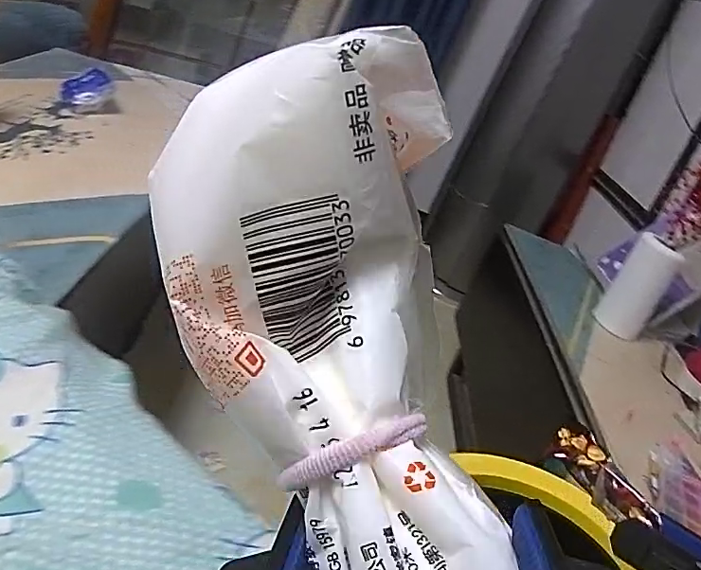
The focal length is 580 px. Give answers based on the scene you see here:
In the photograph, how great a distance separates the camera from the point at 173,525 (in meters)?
0.24

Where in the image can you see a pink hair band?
[352, 454]

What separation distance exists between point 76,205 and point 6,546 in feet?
2.15

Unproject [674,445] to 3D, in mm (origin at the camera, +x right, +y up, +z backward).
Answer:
(438, -208, -678)

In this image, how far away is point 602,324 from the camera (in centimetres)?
101.9

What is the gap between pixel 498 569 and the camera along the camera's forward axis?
3.59 inches

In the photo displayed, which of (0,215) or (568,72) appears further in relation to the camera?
(568,72)

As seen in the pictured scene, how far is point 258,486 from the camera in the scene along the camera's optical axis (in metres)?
0.99

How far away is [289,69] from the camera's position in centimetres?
10.5

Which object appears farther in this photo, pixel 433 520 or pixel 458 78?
pixel 458 78

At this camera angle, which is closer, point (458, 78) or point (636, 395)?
point (636, 395)

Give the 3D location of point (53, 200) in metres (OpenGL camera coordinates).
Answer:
(-0.428, 0.134, -0.757)

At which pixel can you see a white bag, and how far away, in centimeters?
(329, 317), 10.8 centimeters

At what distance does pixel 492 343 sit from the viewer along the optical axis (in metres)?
1.18

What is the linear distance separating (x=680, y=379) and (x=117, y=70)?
5.035 ft

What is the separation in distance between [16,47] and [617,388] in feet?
6.06

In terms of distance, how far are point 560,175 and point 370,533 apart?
187.5 cm

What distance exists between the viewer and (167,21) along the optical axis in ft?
7.12

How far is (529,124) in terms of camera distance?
1.65m
